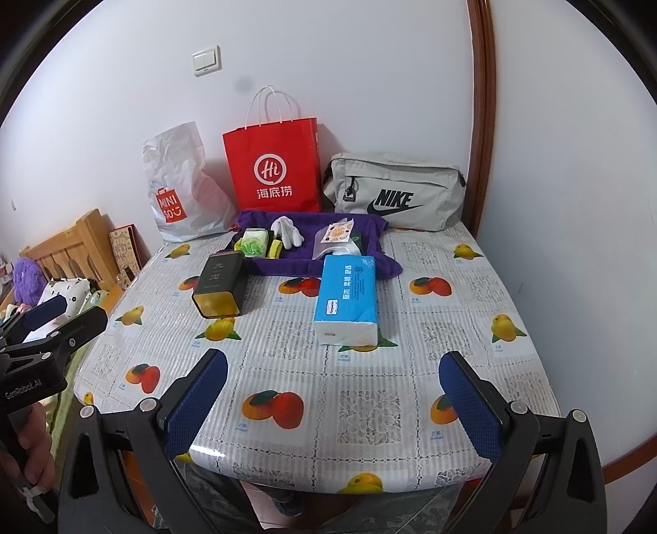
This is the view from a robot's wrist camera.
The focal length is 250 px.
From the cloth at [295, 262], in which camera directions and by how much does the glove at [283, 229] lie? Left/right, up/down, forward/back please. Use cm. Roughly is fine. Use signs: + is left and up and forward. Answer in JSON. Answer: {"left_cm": 4, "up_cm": 8, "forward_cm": 6}
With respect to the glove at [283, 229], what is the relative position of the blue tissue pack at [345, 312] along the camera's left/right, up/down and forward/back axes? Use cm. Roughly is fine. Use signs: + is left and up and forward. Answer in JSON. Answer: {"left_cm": -13, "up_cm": -16, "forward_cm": -20}
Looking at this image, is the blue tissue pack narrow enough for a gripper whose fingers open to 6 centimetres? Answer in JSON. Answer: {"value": false}
